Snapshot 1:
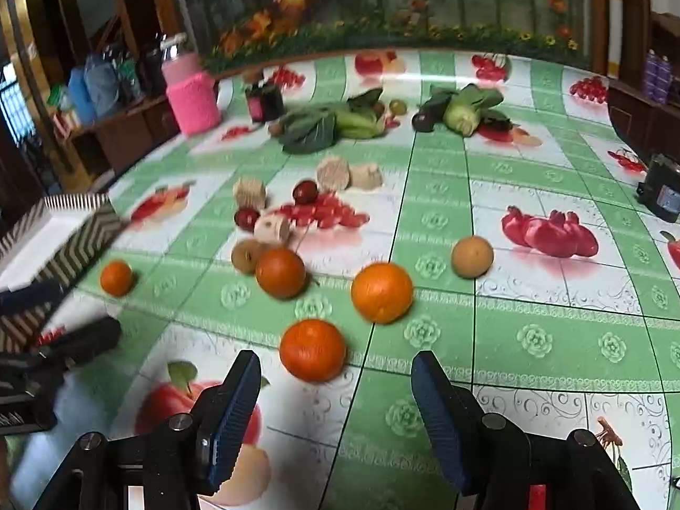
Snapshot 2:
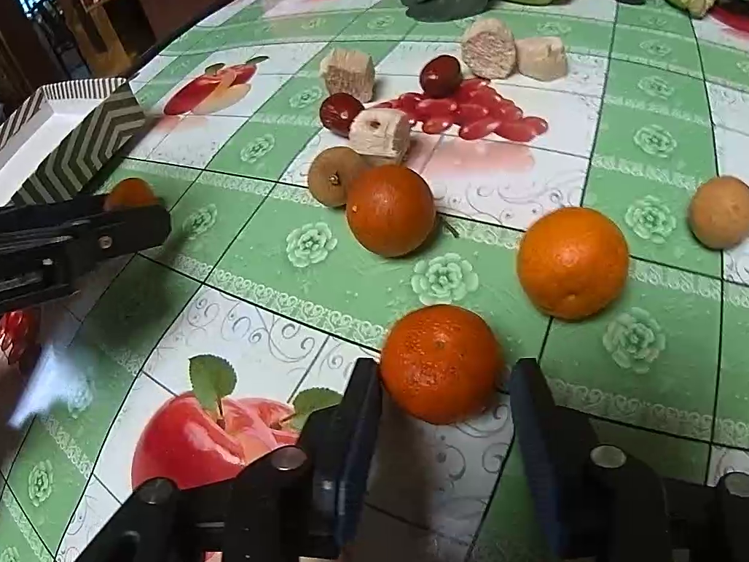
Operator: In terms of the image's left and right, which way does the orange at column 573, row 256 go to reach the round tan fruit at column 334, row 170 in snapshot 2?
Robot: left
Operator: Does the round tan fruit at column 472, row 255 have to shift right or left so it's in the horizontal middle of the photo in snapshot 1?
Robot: left
